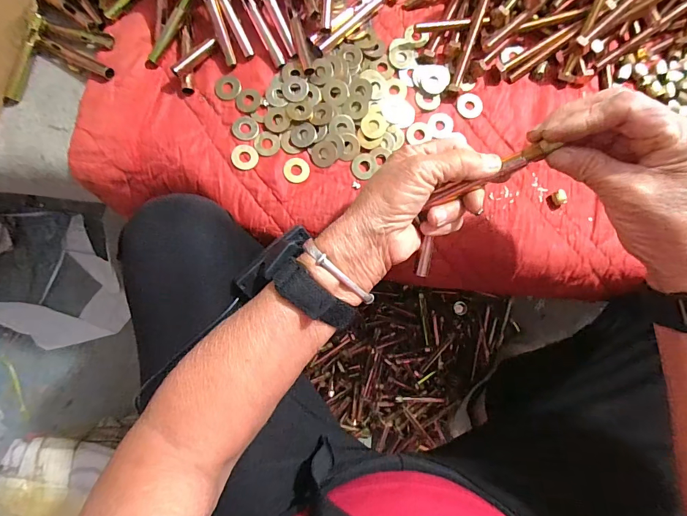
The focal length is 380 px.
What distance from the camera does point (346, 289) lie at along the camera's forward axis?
0.28 m

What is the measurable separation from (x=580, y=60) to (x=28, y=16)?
548 millimetres

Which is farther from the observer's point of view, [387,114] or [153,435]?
[387,114]

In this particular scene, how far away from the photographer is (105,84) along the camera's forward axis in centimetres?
37.5

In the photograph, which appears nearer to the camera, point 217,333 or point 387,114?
point 217,333

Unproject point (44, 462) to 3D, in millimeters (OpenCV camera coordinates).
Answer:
(-433, 296, 545)

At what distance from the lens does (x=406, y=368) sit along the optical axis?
0.69 metres

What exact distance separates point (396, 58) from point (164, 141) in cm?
23.7

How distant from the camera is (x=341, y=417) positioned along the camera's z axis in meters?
0.73

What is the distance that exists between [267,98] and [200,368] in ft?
0.83

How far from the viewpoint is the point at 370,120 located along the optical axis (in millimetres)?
360

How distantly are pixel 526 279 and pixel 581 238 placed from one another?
62 mm

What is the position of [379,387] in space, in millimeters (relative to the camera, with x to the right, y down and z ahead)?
(65, 231, 673)

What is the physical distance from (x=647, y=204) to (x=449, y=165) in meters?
0.12

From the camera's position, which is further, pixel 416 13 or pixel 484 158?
pixel 416 13

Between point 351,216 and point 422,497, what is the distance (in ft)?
0.81

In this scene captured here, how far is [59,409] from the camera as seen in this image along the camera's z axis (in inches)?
29.35

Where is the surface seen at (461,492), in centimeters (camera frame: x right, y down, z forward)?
(10.5, 20.9, 33.6)

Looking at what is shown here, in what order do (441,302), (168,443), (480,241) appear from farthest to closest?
(441,302), (480,241), (168,443)

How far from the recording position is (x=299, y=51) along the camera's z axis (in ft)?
1.18

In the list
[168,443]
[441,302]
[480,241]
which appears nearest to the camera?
[168,443]

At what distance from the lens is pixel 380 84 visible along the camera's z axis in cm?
36.4

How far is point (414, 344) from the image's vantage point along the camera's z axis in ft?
2.27
